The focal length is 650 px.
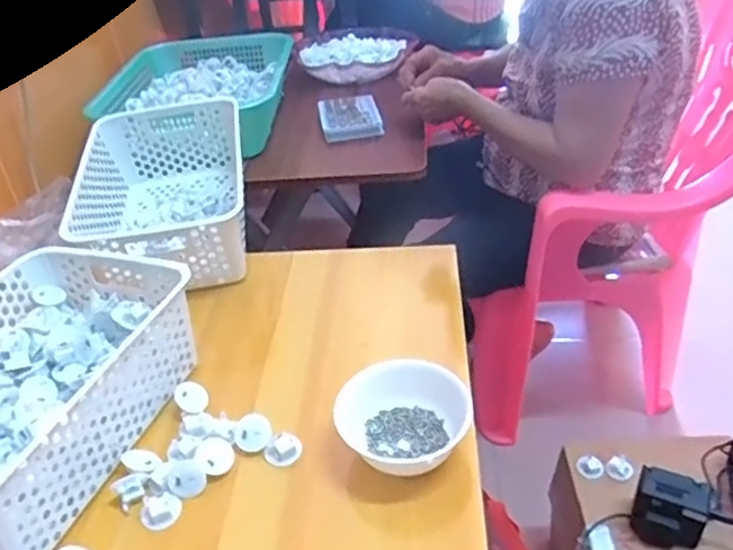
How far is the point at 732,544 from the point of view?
30.05 inches

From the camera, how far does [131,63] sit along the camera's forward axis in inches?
47.19

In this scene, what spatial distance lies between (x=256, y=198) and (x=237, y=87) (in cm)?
25.1

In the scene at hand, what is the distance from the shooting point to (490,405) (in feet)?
3.92

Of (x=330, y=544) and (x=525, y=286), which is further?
(x=525, y=286)

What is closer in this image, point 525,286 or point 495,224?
point 525,286

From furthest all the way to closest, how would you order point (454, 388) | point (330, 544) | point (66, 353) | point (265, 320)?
point (265, 320), point (66, 353), point (454, 388), point (330, 544)

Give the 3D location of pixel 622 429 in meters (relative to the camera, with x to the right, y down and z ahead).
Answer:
(0.479, 0.290, 1.226)

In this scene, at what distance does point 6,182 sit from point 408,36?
81.0cm

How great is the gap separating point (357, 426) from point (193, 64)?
3.019ft

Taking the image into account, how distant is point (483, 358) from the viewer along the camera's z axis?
3.816ft

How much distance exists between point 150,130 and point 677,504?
0.86 m

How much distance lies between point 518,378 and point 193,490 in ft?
2.33

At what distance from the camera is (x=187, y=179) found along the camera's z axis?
39.43 inches

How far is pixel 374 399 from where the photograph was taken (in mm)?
607

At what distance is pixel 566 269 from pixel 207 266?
21.99 inches

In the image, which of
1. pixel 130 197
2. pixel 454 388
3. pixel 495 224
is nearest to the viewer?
pixel 454 388

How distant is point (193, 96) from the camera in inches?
44.61

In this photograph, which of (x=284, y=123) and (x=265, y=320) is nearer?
(x=265, y=320)

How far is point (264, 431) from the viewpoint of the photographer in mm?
594

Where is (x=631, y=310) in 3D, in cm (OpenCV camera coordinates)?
(44.5, 6.0, 110.1)

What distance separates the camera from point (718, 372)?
1.30m

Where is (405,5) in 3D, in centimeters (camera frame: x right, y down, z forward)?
(9.0, -61.7, 149.7)
